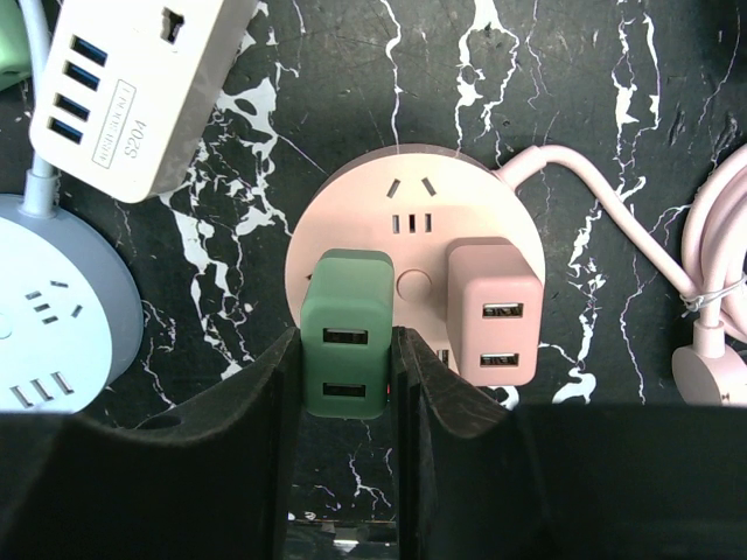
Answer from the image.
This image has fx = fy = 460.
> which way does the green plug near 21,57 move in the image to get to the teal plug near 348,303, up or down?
down
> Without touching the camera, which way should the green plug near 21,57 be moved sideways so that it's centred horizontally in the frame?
right
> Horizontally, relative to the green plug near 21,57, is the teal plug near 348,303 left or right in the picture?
right
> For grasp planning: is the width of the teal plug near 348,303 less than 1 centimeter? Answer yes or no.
no
